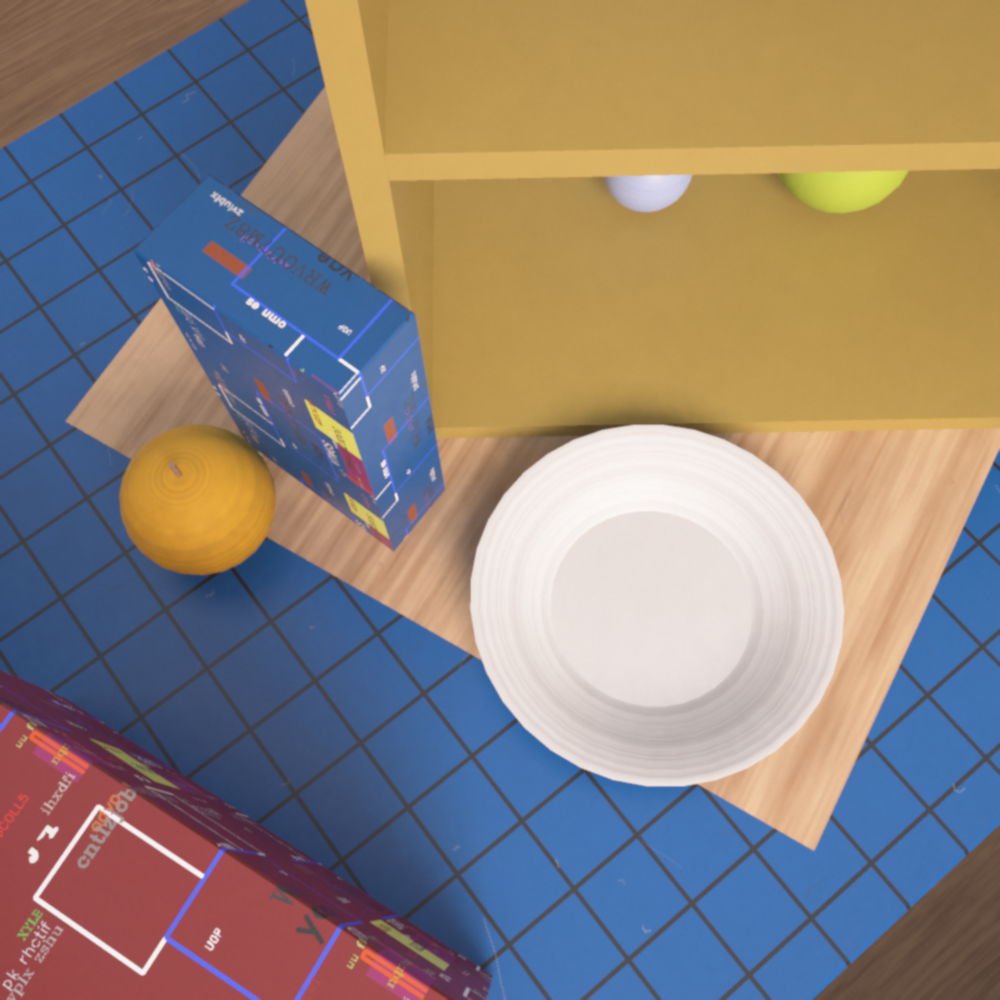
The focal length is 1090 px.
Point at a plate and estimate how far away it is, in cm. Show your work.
Location: (657, 605)
Edge pixels: (471, 605), (842, 605)
Apparent span = 842 - 471 = 371 px
Physical span: about 15.3 cm
Distance = focal length * physical span / apparent span = 1090 * 15.3 / 371 = 45.0 cm
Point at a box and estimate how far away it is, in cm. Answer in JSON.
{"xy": [302, 357], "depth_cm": 33.6}
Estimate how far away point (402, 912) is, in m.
0.430
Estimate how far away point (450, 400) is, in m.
0.492
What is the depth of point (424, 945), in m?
0.370
